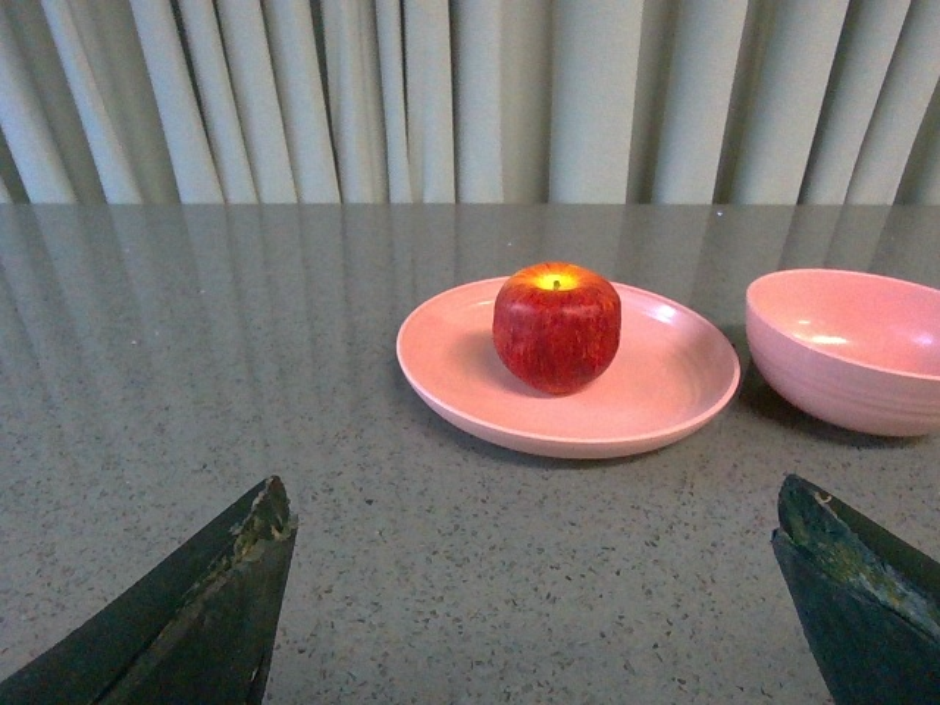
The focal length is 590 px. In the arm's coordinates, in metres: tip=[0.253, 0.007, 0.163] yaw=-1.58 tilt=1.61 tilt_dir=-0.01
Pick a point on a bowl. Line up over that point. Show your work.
Bowl: pixel (851, 345)
Going straight down, the gripper lands: below the picture
Error right in the picture ≈ 0.240 m
Error up in the picture ≈ 0.252 m
Picture right, in the arm's axes = (cos(yaw), sin(yaw)) = (cos(-1.58), sin(-1.58)) = (-0.009, -1.000)
Picture up, in the arm's axes = (-sin(yaw), cos(yaw)) = (1.000, -0.009)
Move = error right × picture right + error up × picture up = 0.240 × (-0.009, -1.000) + 0.252 × (1.000, -0.009) = (0.250, -0.242) m
Target = tip + move = (0.253, 0.007) + (0.250, -0.242) = (0.503, -0.235) m
Distance to move = √(0.250² + (-0.242)²) = 0.348 m
Already lined up (within 0.02 m)? 0.348 ≥ 0.02, so no
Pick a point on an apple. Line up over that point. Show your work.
Apple: pixel (555, 326)
Going straight down, the gripper lands: below the picture
Error right in the picture ≈ 0.038 m
Error up in the picture ≈ 0.192 m
Picture right, in the arm's axes = (cos(yaw), sin(yaw)) = (cos(-1.58), sin(-1.58)) = (-0.009, -1.000)
Picture up, in the arm's axes = (-sin(yaw), cos(yaw)) = (1.000, -0.009)
Move = error right × picture right + error up × picture up = 0.038 × (-0.009, -1.000) + 0.192 × (1.000, -0.009) = (0.192, -0.040) m
Target = tip + move = (0.253, 0.007) + (0.192, -0.040) = (0.445, -0.033) m
Distance to move = √(0.192² + (-0.040)²) = 0.196 m
Already lined up (within 0.02 m)? 0.196 ≥ 0.02, so no
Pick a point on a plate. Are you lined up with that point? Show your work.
Plate: pixel (646, 411)
Going straight down, the gripper lands: below the picture
Error right in the picture ≈ 0.093 m
Error up in the picture ≈ 0.193 m
Picture right, in the arm's axes = (cos(yaw), sin(yaw)) = (cos(-1.58), sin(-1.58)) = (-0.009, -1.000)
Picture up, in the arm's axes = (-sin(yaw), cos(yaw)) = (1.000, -0.009)
Move = error right × picture right + error up × picture up = 0.093 × (-0.009, -1.000) + 0.193 × (1.000, -0.009) = (0.192, -0.095) m
Target = tip + move = (0.253, 0.007) + (0.192, -0.095) = (0.445, -0.088) m
Distance to move = √(0.192² + (-0.095)²) = 0.214 m
Lined up (within 0.02 m)? 0.214 ≥ 0.02, so no
